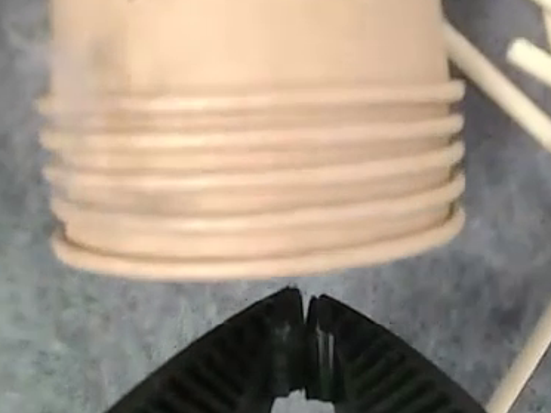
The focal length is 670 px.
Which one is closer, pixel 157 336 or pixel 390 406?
pixel 390 406

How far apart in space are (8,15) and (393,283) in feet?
0.38

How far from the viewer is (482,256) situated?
0.18 m

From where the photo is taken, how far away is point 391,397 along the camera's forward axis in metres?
0.10

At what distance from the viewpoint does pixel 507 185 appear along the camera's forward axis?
176mm

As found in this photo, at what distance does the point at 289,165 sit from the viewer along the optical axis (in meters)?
0.10

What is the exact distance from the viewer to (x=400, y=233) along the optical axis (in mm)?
105

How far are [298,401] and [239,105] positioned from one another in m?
0.11

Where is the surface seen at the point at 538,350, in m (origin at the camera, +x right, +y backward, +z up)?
(0.074, -0.184, -0.040)

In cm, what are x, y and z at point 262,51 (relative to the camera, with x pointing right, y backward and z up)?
(-0.2, -9.6, 2.2)

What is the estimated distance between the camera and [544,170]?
17.6 cm

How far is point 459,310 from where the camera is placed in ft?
0.59

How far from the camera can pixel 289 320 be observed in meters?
0.12

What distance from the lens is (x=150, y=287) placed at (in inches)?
6.88

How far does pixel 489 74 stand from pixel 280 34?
0.304 feet

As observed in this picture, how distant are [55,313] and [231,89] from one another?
0.10m

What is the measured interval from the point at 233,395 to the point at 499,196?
104mm

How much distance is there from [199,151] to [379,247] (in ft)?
0.10

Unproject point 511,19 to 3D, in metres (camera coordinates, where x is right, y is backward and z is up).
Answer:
(0.061, -0.169, 0.048)

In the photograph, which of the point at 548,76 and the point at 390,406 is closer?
the point at 390,406

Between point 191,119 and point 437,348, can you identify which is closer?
point 191,119
